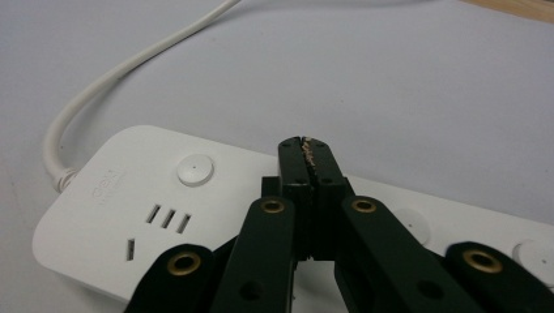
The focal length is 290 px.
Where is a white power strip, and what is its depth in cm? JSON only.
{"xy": [131, 209], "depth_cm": 10.7}
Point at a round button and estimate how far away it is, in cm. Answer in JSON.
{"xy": [195, 170], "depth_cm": 11.6}
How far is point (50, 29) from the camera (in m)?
0.252
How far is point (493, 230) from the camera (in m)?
0.101
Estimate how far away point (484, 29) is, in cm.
24.9
